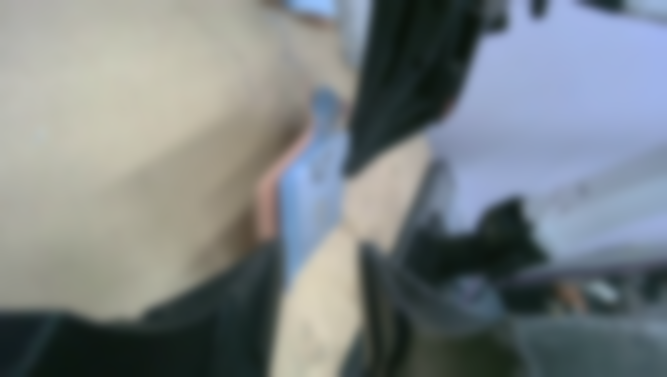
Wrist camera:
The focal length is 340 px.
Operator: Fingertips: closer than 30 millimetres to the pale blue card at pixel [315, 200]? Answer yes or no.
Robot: No
